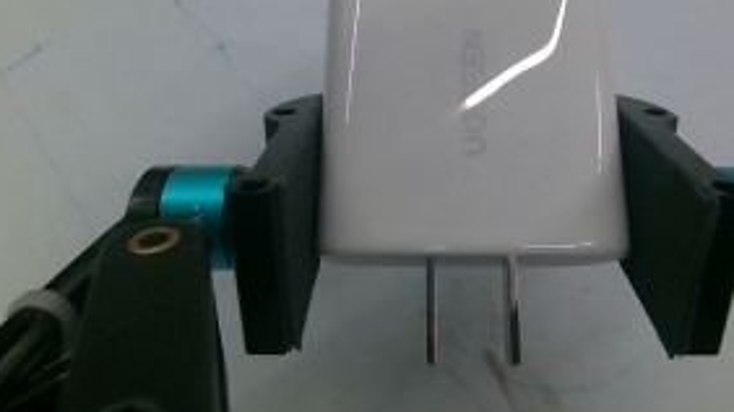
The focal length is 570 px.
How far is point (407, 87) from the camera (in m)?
0.096
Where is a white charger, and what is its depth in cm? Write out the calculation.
Position in the image: (472, 142)
Edges: (322, 163), (619, 160)
Span in the image = sqrt((619 - 322)^2 + (163 - 160)^2) = 297 px
Physical span ≈ 4.9 cm
Distance = focal length * physical span / span in the image = 570 * 4.9 / 297 = 9.4 cm
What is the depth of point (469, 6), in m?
0.099
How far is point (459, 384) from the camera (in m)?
0.134
